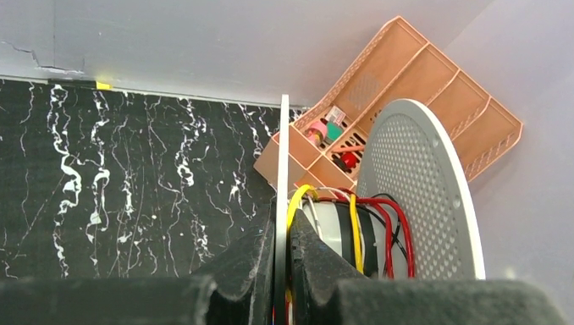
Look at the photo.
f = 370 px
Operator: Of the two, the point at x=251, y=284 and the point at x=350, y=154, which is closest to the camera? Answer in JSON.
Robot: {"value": "point at x=251, y=284"}
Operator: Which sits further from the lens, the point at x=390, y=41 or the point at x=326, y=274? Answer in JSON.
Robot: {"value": "point at x=390, y=41"}
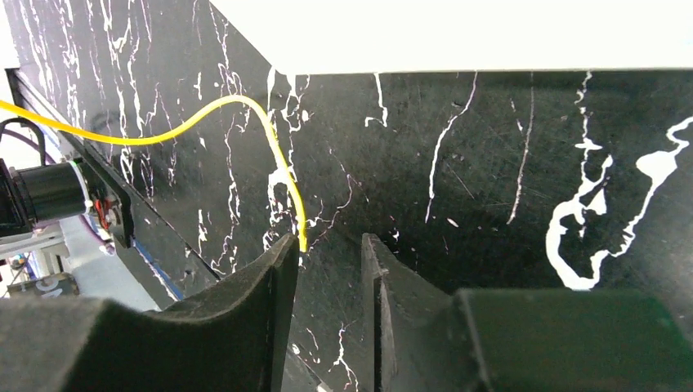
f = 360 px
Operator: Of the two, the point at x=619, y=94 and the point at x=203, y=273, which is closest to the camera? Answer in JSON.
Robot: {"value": "point at x=619, y=94"}
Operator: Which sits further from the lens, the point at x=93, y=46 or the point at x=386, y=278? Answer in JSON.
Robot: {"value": "point at x=93, y=46"}
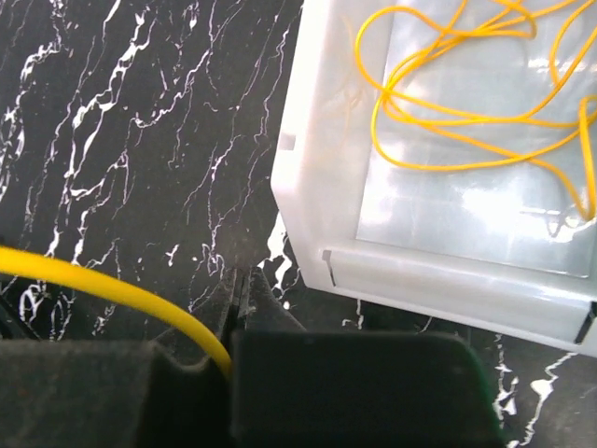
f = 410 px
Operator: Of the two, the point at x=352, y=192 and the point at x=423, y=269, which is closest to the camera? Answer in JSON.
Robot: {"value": "point at x=423, y=269"}
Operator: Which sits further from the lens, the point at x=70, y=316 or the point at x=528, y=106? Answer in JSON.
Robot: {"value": "point at x=70, y=316"}
